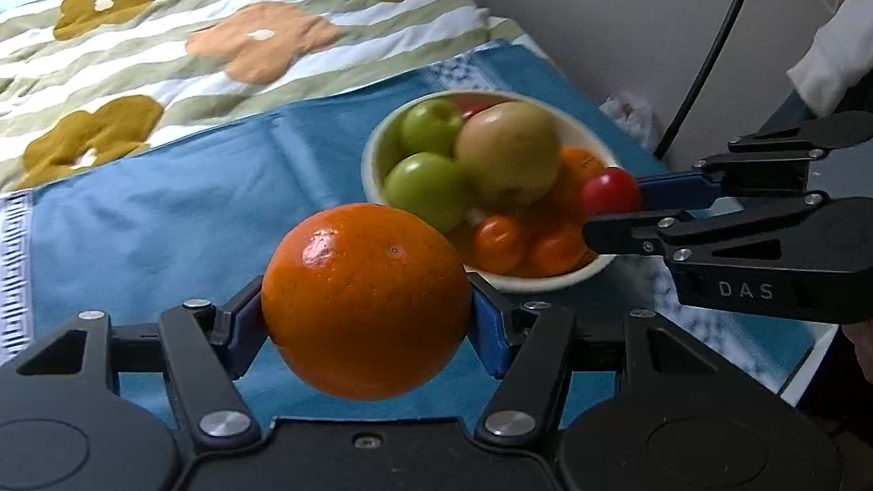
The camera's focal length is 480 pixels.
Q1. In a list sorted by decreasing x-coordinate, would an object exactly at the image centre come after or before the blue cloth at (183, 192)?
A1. before

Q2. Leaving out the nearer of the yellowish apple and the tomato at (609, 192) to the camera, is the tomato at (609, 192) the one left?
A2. no

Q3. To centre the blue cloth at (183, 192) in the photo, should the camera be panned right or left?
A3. left

